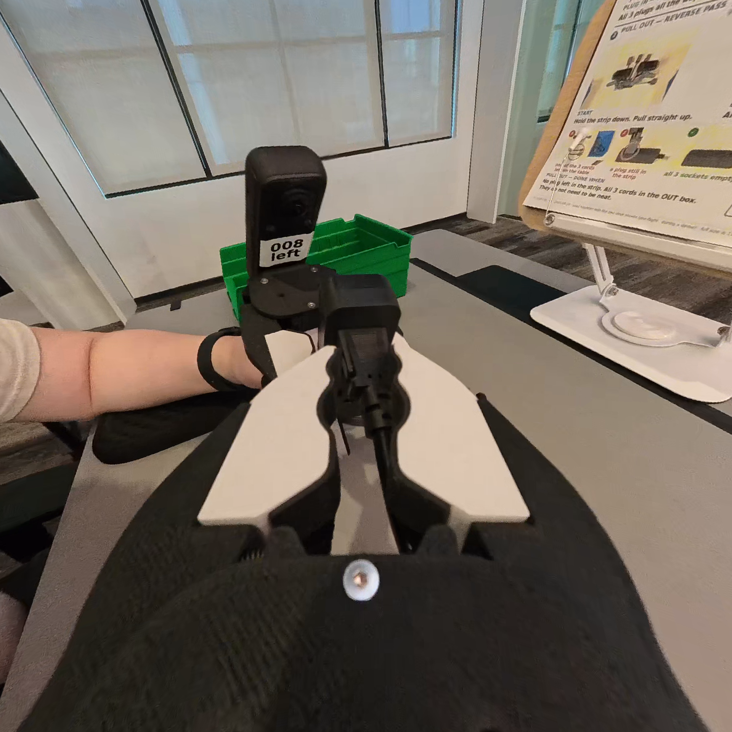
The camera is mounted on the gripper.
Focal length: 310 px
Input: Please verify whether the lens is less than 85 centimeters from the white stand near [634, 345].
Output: yep
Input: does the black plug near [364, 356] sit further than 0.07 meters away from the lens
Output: yep
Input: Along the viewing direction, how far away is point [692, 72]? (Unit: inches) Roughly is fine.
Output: about 10 inches
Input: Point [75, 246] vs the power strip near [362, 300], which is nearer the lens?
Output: the power strip near [362, 300]
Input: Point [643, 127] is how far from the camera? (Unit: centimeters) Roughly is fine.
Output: about 29 centimeters
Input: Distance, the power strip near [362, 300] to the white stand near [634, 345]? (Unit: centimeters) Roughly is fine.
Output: about 41 centimeters
